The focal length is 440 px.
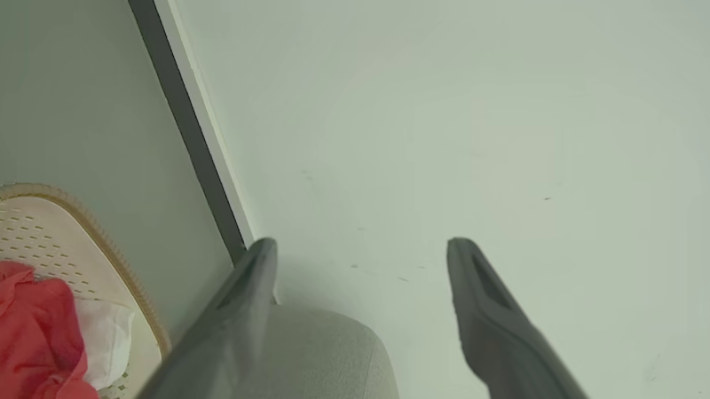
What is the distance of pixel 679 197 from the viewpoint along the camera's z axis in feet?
2.086

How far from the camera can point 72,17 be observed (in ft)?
1.810

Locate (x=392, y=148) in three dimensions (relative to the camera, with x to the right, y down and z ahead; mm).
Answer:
(59, -77, 663)

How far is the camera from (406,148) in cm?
66.0

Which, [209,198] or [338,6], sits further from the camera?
[209,198]

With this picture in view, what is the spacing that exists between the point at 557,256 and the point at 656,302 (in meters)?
0.211

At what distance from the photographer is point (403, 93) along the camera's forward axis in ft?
2.042

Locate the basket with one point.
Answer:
(55, 205)

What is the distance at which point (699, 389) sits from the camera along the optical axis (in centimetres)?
80.9

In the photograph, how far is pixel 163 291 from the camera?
0.682m

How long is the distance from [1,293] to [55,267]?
55 mm

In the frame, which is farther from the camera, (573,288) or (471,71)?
(573,288)

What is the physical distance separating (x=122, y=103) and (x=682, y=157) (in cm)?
81.3

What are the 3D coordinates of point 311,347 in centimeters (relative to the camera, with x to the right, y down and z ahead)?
(-7.1, 24.5, 69.1)

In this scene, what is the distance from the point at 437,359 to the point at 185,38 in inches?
29.24

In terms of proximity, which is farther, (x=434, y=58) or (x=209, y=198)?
(x=209, y=198)

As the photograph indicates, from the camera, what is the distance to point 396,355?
2.887 ft

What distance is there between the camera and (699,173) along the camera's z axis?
24.13 inches
